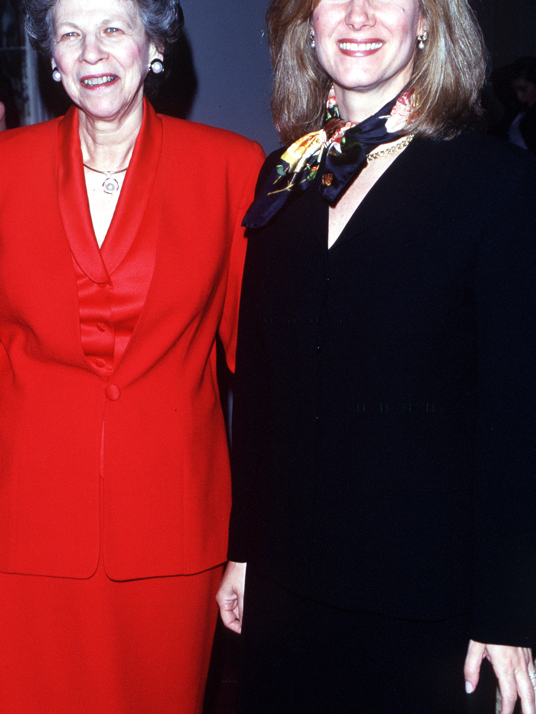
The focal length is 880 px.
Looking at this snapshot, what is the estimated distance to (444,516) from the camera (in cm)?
137

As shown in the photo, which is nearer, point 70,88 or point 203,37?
point 70,88

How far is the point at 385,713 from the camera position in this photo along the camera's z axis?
1448 millimetres

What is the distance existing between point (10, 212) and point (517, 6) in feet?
20.6

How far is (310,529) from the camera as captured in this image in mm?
1439

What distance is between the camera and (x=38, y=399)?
159cm

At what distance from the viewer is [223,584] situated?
168 centimetres

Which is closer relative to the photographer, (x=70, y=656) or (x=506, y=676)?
(x=506, y=676)

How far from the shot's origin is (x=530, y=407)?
1297 mm

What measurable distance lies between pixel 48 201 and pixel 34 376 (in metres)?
0.32

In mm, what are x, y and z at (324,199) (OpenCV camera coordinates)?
(95, -267, 1490)

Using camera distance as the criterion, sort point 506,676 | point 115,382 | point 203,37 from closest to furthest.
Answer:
1. point 506,676
2. point 115,382
3. point 203,37

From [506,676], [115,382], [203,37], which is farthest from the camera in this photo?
[203,37]

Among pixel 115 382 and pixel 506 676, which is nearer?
pixel 506 676

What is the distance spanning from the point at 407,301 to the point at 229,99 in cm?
195

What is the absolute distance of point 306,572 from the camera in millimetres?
1448

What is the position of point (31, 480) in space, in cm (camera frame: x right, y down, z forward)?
(-43, 22, 159)

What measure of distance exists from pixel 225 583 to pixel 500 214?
86 cm

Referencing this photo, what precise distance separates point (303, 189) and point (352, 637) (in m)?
0.76

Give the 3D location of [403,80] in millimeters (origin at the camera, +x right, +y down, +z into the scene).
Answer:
(228, -464, 1484)

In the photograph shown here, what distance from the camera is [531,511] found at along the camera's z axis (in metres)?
1.32

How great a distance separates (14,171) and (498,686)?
1219mm

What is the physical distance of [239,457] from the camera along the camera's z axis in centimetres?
160
